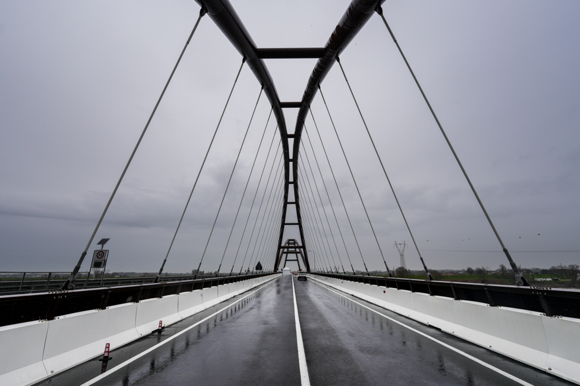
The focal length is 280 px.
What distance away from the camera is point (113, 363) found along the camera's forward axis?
17.2 ft

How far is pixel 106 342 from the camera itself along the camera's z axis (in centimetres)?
615

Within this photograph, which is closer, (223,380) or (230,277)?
(223,380)

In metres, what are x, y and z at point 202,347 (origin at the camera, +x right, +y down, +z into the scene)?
(-2.02, 3.57, 6.37)

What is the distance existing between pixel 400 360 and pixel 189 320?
7.40 meters

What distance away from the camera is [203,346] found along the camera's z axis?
6.47m

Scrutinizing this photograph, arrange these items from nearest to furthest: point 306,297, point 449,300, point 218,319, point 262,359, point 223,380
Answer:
point 223,380, point 262,359, point 449,300, point 218,319, point 306,297

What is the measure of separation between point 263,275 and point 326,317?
39426 millimetres

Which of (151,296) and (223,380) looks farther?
(151,296)

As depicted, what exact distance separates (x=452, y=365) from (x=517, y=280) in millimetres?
3176

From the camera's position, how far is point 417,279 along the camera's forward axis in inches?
429

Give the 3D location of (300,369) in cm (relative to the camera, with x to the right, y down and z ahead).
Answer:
(19, 317, 494)

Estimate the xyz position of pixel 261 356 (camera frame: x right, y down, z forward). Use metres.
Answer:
(-0.58, 3.38, 5.70)

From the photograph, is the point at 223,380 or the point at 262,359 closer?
the point at 223,380

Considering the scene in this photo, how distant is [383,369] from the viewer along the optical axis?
491 centimetres

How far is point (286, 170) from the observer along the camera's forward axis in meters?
44.3

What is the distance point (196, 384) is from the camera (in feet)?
13.9

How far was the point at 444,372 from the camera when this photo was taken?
476 cm

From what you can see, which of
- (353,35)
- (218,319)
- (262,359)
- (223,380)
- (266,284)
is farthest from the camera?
(266,284)

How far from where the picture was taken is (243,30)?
1439 centimetres

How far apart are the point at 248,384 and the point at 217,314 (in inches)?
303

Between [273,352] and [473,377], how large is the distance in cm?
369

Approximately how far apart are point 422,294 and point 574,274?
6354mm
